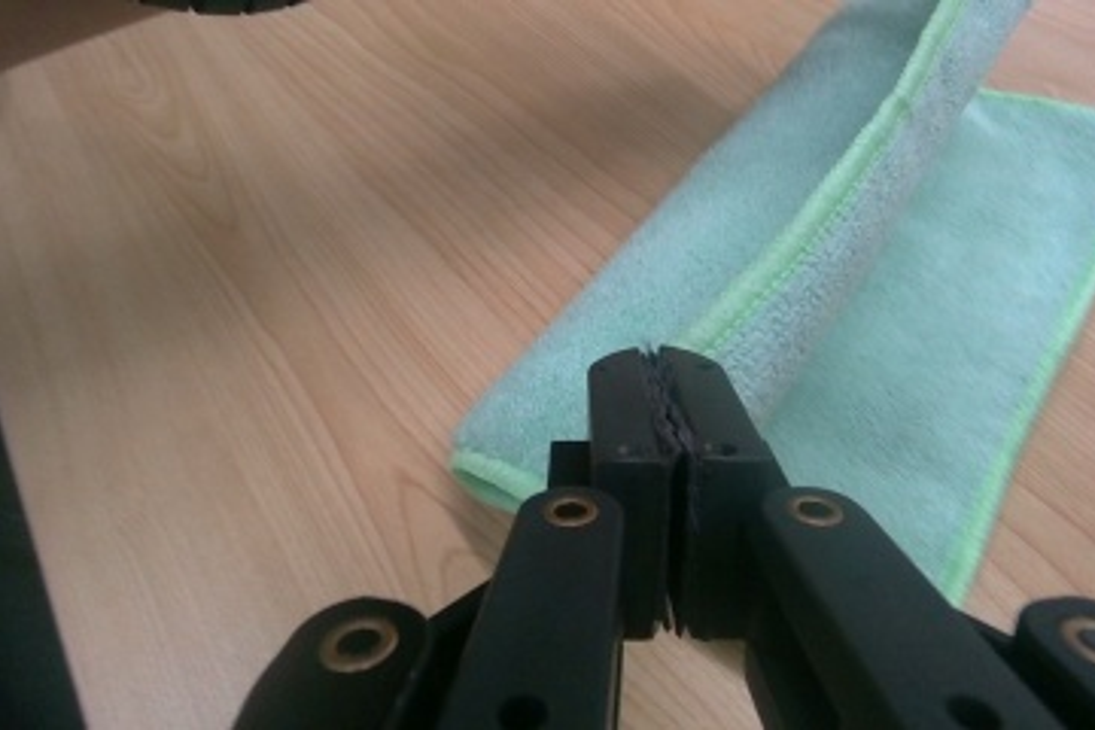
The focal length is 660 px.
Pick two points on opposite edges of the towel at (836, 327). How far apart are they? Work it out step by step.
Physical size ≈ 14.2 cm
Opposite edges: (681, 185), (1004, 480)
Size in pixels = √((1004 − 681)² + (480 − 185)²) = 437 px
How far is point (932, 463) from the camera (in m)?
0.189
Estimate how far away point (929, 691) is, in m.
0.048
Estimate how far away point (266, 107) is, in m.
0.309
